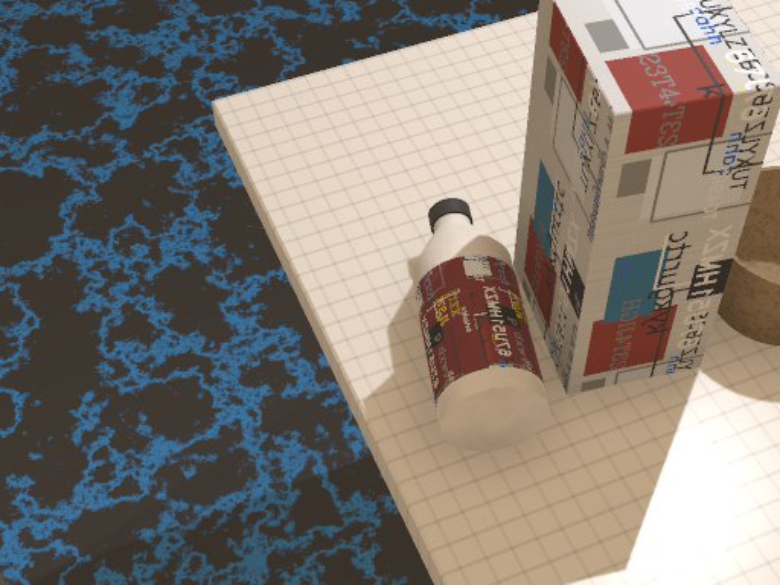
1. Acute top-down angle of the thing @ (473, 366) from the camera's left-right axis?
83 degrees
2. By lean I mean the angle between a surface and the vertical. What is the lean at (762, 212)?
8 degrees
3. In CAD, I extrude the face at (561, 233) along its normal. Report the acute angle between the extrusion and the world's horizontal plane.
0 degrees
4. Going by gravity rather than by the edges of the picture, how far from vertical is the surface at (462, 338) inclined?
65 degrees
